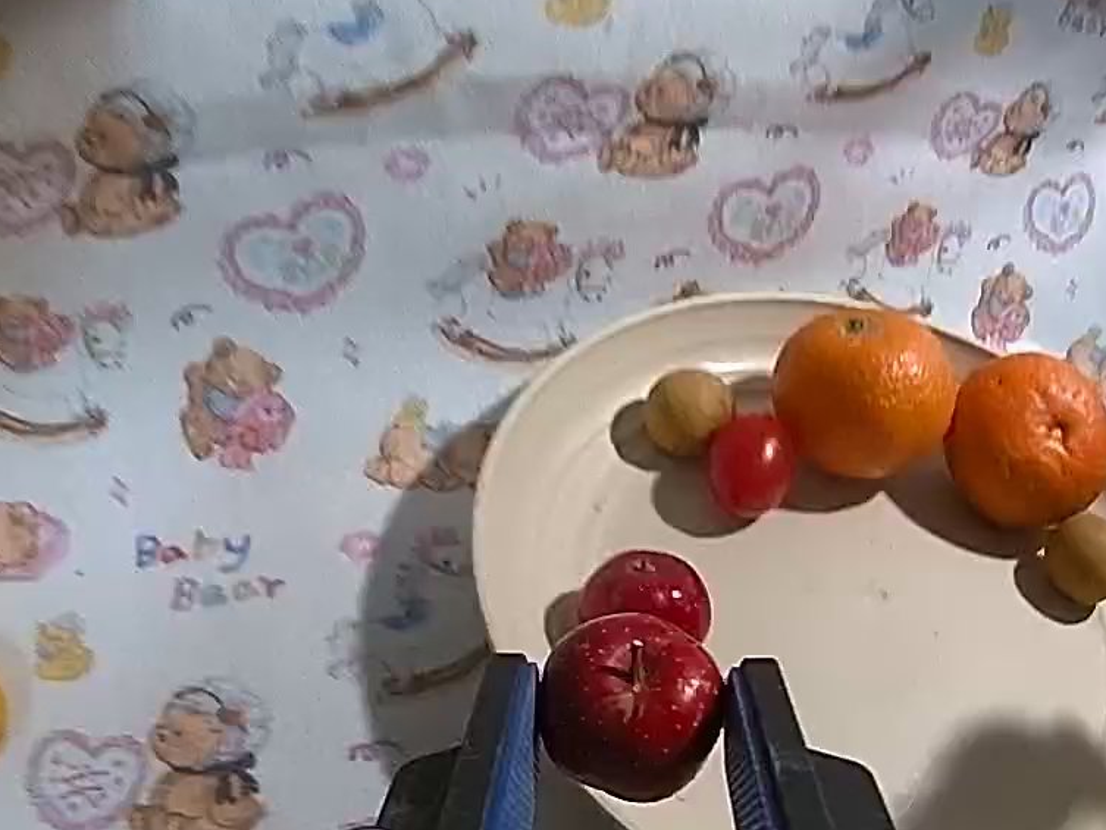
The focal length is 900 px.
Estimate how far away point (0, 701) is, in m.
0.15
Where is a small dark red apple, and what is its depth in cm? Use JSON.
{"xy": [629, 698], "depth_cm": 11.4}
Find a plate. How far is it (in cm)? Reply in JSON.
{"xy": [1037, 738], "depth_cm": 19.1}
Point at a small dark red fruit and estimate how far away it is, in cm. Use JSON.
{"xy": [752, 459], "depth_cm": 22.0}
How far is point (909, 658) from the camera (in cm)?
20.3
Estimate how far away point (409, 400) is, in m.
0.24
